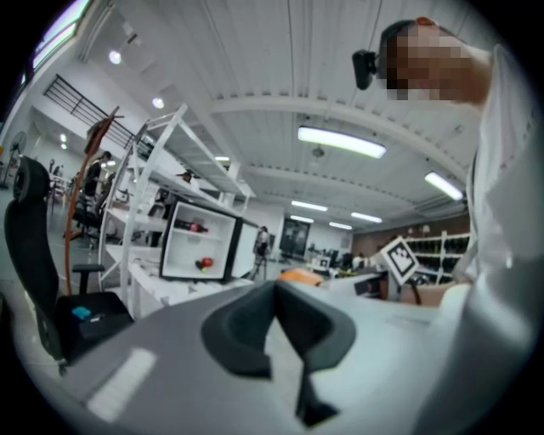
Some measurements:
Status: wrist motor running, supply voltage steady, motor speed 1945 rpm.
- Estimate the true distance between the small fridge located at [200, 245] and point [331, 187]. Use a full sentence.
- The actual distance between the small fridge located at [200, 245] and point [331, 187] is close to 3.23 m.
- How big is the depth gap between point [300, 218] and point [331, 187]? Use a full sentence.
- The depth offset of point [300, 218] relative to point [331, 187] is 2.37 m.
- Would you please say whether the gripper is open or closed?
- It is open.
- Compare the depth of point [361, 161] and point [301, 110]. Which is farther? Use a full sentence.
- Of point [361, 161] and point [301, 110], the more distant from the viewpoint is point [361, 161].
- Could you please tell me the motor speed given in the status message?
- The motor speed is 1945 rpm.
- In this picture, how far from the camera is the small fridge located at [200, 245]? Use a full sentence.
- The range from the camera to the small fridge located at [200, 245] is 0.87 m.
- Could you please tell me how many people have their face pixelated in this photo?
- One person has a pixelated face.
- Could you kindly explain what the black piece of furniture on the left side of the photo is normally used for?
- It is an office chair, normally used for sitting on.
